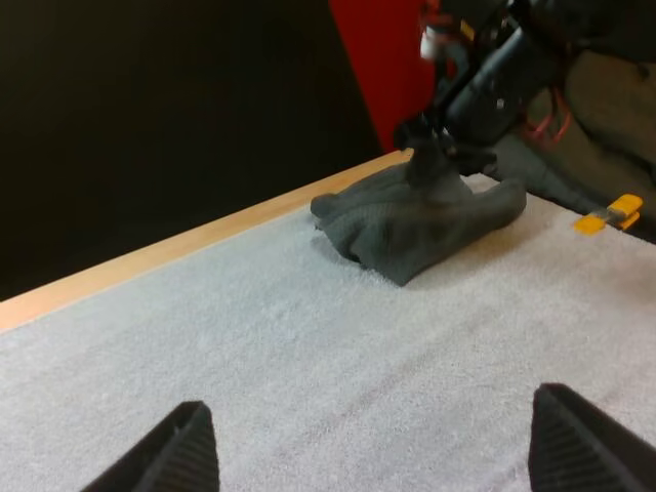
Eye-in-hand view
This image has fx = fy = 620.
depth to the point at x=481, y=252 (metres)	0.558
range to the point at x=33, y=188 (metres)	0.671
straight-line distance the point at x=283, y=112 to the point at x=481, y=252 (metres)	0.368
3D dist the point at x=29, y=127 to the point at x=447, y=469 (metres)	0.531
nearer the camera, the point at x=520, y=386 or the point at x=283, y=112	point at x=520, y=386
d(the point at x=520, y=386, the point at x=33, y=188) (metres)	0.537
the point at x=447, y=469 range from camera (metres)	0.373
